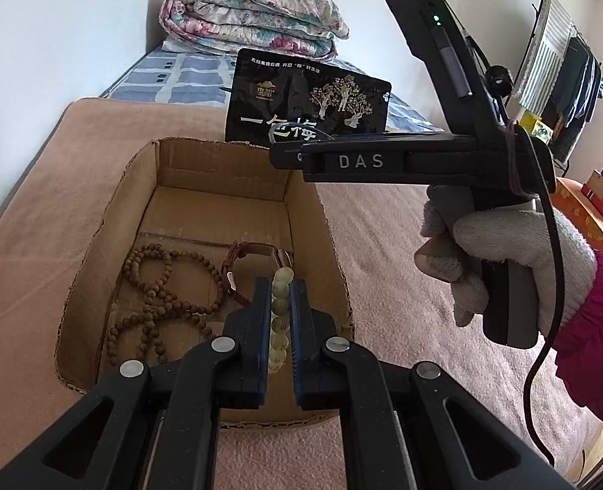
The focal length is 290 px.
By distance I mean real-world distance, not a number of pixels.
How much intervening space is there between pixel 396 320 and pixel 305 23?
42.64 inches

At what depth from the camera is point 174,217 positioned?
0.273 m

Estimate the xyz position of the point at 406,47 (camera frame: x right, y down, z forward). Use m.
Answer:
(0.684, -1.193, 1.455)

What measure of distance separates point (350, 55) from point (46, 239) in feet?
5.686

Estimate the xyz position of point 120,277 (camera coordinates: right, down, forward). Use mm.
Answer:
(-145, 30, 206)

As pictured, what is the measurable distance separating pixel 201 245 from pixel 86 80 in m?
0.475

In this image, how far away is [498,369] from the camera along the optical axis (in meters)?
0.247

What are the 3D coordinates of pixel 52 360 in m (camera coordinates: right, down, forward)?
(-0.178, 0.093, 0.146)

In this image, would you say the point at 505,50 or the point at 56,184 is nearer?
the point at 56,184

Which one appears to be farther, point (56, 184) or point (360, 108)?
point (360, 108)

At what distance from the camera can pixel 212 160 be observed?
29.5cm

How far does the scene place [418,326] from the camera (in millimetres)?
266

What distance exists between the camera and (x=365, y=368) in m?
0.068

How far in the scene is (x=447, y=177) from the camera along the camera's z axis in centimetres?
11.3

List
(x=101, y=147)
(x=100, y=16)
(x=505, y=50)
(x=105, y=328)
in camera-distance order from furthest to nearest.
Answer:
(x=505, y=50), (x=100, y=16), (x=101, y=147), (x=105, y=328)

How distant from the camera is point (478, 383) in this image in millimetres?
231

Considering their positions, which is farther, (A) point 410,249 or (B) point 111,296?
(A) point 410,249

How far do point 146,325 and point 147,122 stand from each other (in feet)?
1.172

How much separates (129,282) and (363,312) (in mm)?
204

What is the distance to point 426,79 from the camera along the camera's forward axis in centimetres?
164.8

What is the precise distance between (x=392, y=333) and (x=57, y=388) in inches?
10.99

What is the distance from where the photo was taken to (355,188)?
1.355ft

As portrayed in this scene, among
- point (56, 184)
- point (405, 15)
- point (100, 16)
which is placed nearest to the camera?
point (405, 15)
